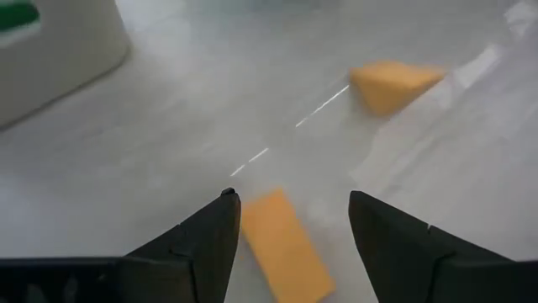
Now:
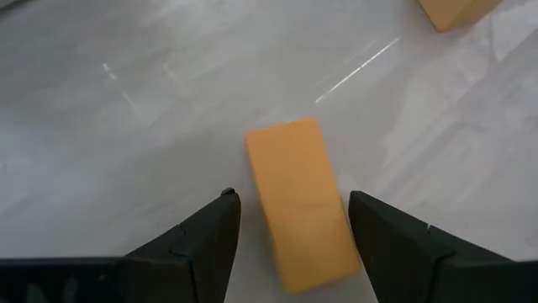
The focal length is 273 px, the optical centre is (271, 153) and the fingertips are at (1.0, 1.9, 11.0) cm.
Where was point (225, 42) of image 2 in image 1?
[220, 121]
